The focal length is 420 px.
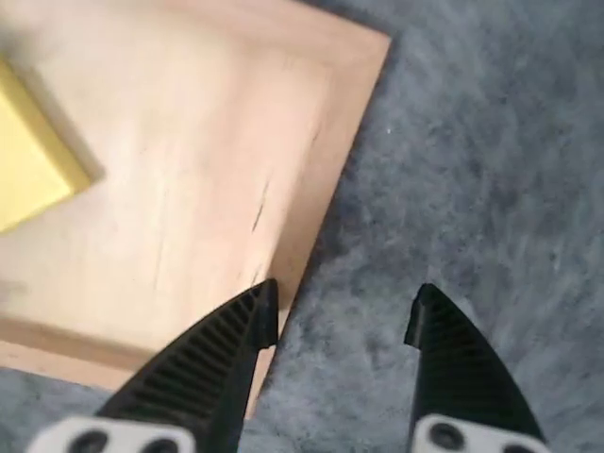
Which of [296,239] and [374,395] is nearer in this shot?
[296,239]

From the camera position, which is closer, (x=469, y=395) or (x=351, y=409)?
(x=469, y=395)

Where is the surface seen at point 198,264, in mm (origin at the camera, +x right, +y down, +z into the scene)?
(-33, 11, 127)

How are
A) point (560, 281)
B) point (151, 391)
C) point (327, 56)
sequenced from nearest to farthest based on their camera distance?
point (151, 391)
point (327, 56)
point (560, 281)

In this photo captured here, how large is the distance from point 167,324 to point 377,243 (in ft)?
0.230

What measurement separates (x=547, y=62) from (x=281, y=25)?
0.066 m

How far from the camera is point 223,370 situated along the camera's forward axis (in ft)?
0.293

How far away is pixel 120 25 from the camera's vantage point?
4.07 inches

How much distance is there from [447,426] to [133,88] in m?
0.104

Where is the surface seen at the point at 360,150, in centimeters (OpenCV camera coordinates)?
(1.3, -2.1, 11.4)

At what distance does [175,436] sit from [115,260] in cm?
7.0

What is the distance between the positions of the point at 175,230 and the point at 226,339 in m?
0.040

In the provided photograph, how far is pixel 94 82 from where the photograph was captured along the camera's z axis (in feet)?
0.355

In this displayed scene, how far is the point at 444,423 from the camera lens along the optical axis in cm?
7.5

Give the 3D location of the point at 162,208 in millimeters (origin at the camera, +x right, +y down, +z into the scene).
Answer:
(-42, -5, 120)

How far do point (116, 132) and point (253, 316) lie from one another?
0.198ft

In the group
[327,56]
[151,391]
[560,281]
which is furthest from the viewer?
[560,281]

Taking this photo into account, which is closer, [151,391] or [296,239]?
[151,391]

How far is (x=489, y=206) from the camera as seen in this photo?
0.119 metres

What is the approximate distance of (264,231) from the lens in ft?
0.402

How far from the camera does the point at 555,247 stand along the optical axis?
123 millimetres

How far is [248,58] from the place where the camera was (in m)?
0.106

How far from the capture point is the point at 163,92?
0.109 meters
